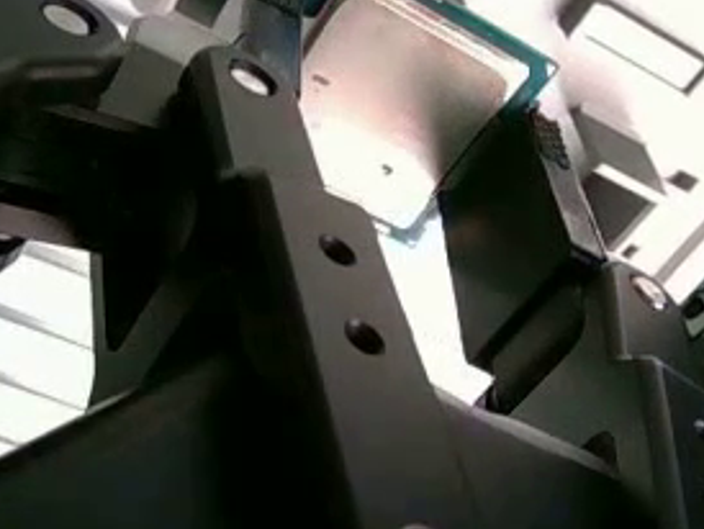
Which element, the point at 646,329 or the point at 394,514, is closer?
the point at 394,514

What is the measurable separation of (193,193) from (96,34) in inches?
0.89

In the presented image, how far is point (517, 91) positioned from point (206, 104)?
0.204 ft

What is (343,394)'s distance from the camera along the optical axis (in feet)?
0.254

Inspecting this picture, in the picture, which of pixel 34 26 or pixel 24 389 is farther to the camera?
pixel 24 389

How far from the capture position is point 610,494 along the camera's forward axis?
0.097 meters

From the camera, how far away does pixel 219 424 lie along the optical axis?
7.9cm

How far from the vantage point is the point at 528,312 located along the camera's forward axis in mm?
138

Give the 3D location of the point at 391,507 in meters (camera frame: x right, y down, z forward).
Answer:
(0.003, 0.017, 0.070)

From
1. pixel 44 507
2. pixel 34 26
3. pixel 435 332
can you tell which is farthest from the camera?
pixel 435 332

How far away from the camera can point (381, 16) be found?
0.144 meters

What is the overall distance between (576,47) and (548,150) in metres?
0.245

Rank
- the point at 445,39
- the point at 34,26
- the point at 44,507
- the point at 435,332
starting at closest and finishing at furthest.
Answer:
the point at 44,507 < the point at 34,26 < the point at 445,39 < the point at 435,332

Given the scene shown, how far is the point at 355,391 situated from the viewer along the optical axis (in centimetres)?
7.8

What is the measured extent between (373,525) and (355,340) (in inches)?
0.86

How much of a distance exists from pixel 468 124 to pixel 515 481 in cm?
7.7

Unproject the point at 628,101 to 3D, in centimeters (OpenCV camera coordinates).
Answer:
(10.7, -6.3, 39.9)

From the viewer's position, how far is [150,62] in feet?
0.396

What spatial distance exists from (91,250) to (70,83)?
0.067 ft

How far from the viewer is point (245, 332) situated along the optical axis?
8.9 cm

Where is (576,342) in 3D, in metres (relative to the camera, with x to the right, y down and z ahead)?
(0.028, 0.010, 0.126)

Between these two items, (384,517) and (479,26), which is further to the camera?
(479,26)

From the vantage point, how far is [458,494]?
76 millimetres
